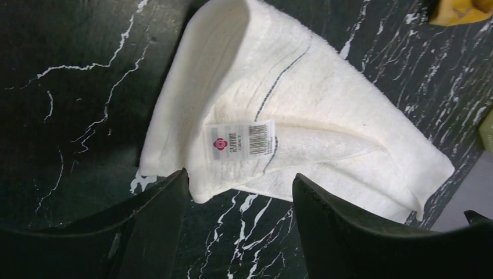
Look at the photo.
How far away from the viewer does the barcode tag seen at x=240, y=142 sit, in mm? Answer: 179
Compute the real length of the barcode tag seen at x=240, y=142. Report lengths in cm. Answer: 4.9
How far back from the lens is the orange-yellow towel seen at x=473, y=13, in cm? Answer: 26.6
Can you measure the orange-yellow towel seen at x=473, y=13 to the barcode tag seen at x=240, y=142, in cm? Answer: 29.7
